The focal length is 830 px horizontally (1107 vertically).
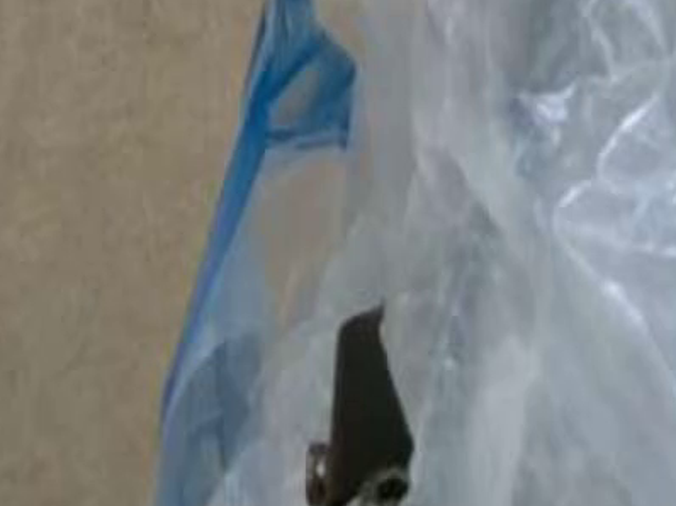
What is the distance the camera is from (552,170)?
10.1 centimetres

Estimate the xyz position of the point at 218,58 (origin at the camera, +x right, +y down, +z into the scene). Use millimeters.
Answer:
(-85, -105, 612)

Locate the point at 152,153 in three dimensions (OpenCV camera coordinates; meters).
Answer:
(-0.128, -0.051, 0.588)

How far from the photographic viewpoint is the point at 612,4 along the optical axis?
0.347 ft

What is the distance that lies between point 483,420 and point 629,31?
0.042 metres

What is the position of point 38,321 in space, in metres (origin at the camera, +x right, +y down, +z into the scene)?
(-0.194, 0.034, 0.547)

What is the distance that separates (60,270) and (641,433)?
51.6 cm

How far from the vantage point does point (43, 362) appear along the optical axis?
54.0cm

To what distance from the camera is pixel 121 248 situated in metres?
0.567

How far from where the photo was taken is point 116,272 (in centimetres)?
56.2

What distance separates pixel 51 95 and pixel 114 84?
43 mm

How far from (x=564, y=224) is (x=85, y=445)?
0.480 m

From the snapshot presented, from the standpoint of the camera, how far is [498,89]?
107 millimetres

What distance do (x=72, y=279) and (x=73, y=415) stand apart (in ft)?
0.226

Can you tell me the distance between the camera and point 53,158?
1.897ft

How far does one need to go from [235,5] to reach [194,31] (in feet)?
0.111

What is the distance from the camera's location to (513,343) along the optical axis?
9.6cm

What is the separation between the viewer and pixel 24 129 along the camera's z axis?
22.89 inches
